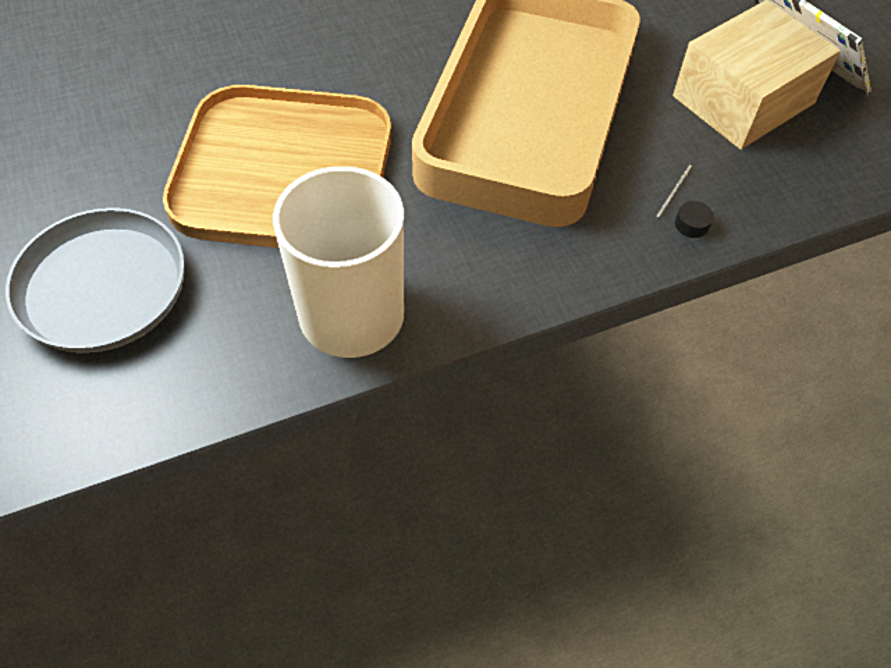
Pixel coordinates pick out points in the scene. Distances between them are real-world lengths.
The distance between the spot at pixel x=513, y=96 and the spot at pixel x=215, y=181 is 25 cm.
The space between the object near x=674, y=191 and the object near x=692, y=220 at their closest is 1 cm.
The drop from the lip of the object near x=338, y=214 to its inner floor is 10 cm.
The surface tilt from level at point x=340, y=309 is 89 degrees.
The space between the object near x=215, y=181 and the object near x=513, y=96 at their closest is 2 cm.
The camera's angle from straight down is 33 degrees.
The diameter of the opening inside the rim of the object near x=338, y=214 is 7 cm.
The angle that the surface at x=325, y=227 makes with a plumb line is 1 degree.
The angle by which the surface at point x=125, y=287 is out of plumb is 90 degrees.
